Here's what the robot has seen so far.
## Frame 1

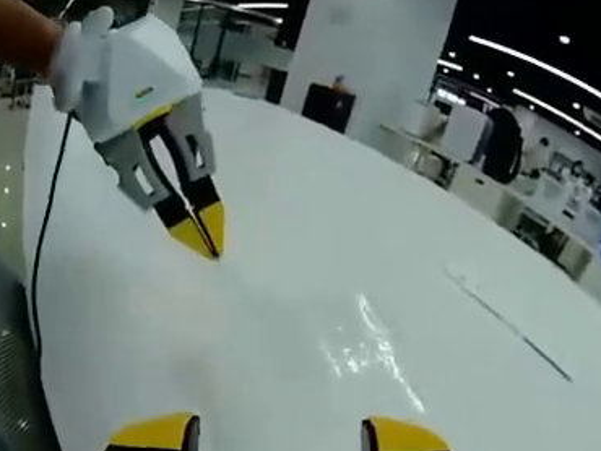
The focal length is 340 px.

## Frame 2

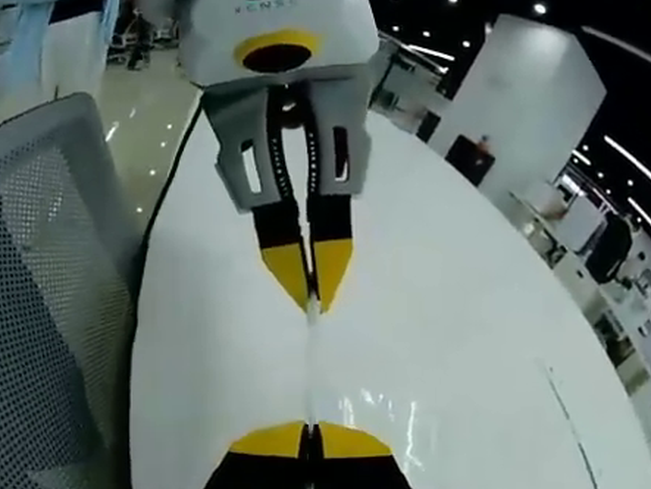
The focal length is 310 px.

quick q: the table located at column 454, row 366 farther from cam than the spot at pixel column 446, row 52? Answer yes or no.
No.

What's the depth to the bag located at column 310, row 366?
About 0.249 m.

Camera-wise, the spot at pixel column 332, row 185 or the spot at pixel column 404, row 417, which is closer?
The spot at pixel column 332, row 185.

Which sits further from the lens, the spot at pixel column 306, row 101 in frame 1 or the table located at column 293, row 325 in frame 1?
The spot at pixel column 306, row 101 in frame 1.

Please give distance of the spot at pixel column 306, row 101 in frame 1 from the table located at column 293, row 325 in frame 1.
About 2.482 m.

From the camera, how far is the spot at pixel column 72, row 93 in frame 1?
About 0.146 m.

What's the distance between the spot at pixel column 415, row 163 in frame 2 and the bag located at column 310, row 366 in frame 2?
About 0.941 m.

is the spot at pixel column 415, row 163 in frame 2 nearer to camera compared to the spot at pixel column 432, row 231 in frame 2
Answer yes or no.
No.

